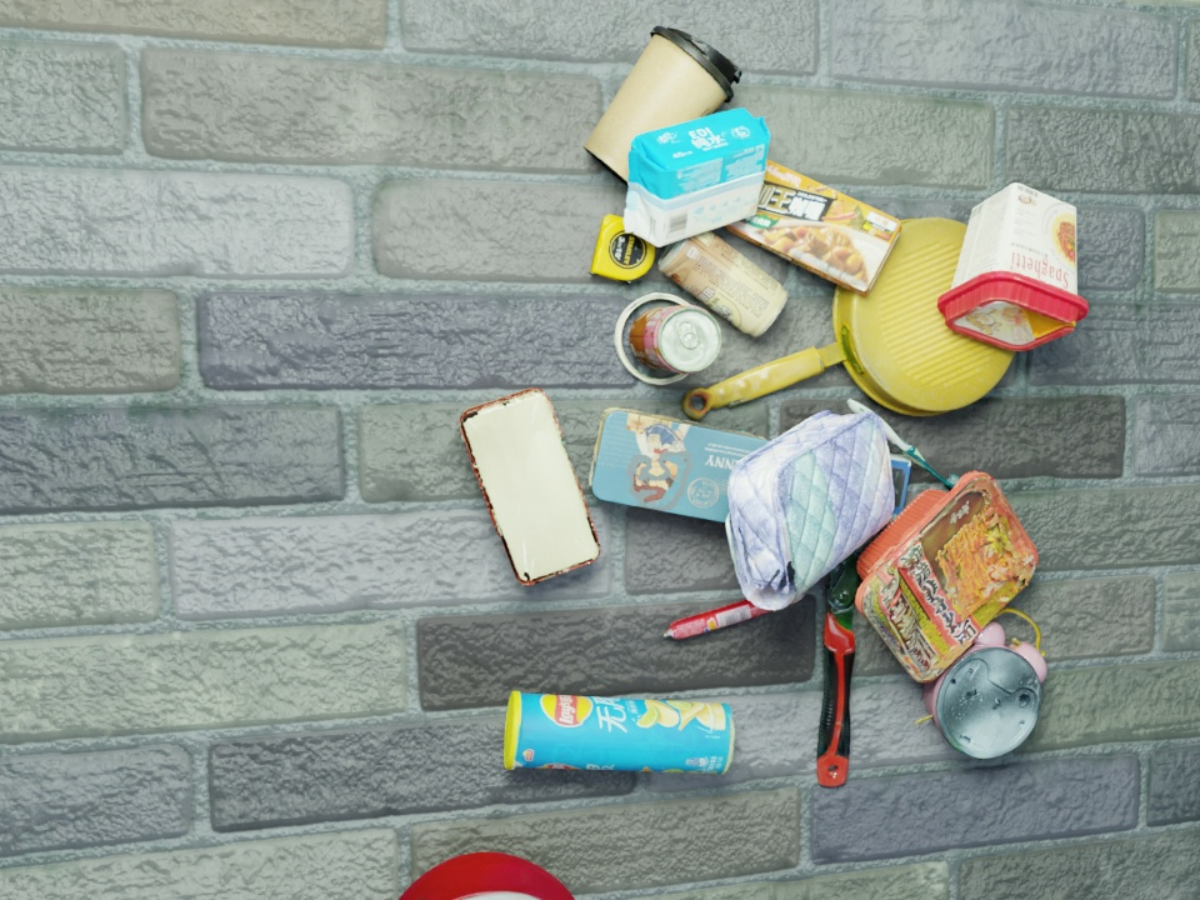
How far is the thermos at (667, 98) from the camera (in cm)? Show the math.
Edges: (704, 42), (622, 181)
Real size across the line of sight: about 14.5 cm
Apparent size = sqrt((704 - 622)^2 + (181 - 42)^2) = 161 px
Focal length: about 1150 px
Distance = focal length * real size / apparent size = 1150 * 14.5 / 161 = 103.6 cm
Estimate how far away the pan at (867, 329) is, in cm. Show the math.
Edges: (691, 419), (947, 218)
Real size across the line of sight: about 32.1 cm
Apparent size = sqrt((947 - 691)^2 + (419 - 218)^2) = 325 px
Distance = focal length * real size / apparent size = 1150 * 32.1 / 325 = 113.6 cm
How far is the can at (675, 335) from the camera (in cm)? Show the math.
Edges: (628, 339), (721, 339)
Real size across the line of sight: about 8.3 cm
Apparent size = 721 - 628 = 93 px
Distance = focal length * real size / apparent size = 1150 * 8.3 / 93 = 102.6 cm
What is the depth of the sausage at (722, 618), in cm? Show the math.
Edges: (664, 636), (761, 607)
Real size across the line of sight: about 10.1 cm
Apparent size = sqrt((761 - 664)^2 + (636 - 607)^2) = 101 px
Distance = focal length * real size / apparent size = 1150 * 10.1 / 101 = 115.0 cm
